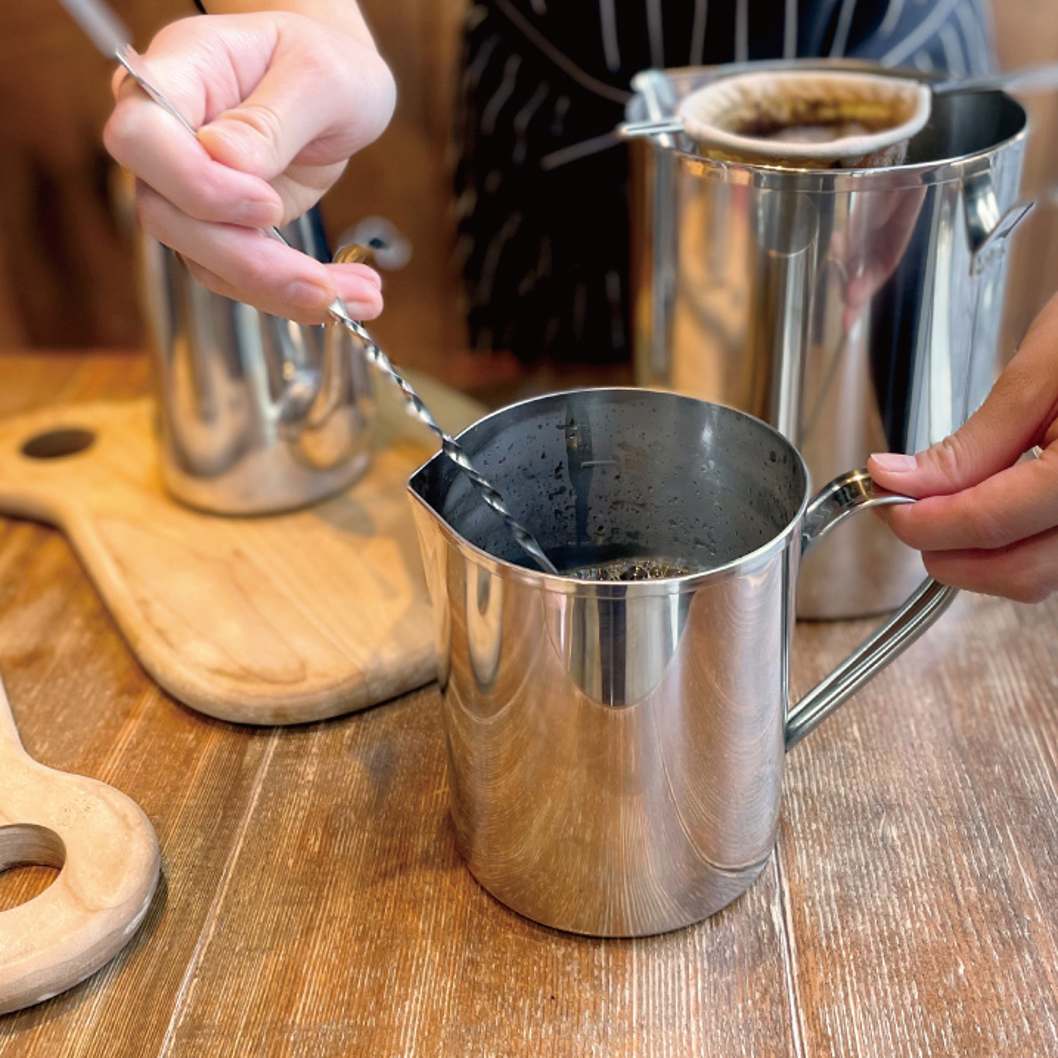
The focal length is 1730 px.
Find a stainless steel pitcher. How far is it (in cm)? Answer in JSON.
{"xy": [627, 664], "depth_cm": 45.9}
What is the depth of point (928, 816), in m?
0.541
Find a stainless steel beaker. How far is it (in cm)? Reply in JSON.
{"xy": [831, 297], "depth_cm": 57.2}
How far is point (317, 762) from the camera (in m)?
0.566
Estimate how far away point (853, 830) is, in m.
0.537
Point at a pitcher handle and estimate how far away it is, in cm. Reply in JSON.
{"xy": [887, 636], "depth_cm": 50.9}
